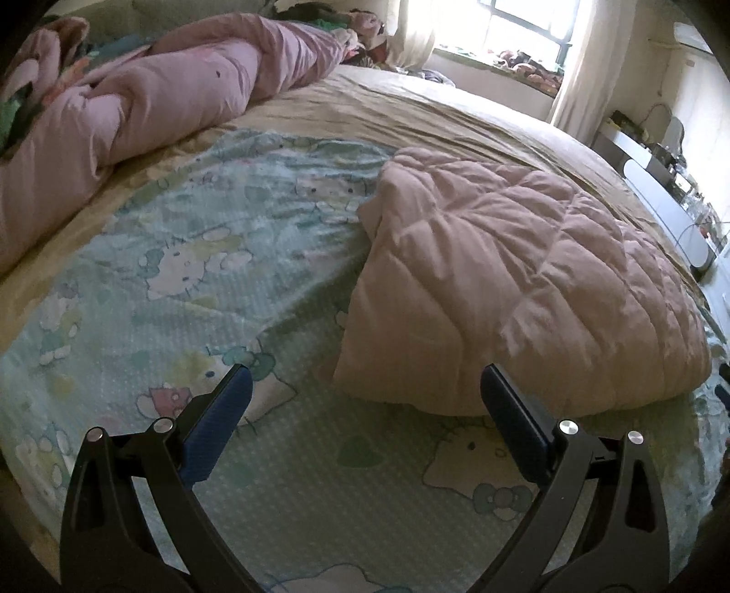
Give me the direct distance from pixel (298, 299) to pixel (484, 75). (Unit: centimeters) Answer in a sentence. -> Measured in 3D, the distance from pixel (298, 299) to pixel (484, 75) is 271.7 centimeters.
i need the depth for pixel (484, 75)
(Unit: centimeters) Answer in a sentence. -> In camera coordinates, pixel (484, 75) has a depth of 177.9 centimeters.
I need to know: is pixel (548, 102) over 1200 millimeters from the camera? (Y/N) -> Y.
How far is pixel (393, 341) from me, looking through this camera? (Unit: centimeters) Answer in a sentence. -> The distance from the camera to pixel (393, 341) is 12.3 centimeters.
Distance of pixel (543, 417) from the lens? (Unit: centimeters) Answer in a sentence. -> The camera is separated from pixel (543, 417) by 6.8 centimeters.
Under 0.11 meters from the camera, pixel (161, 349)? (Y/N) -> N.
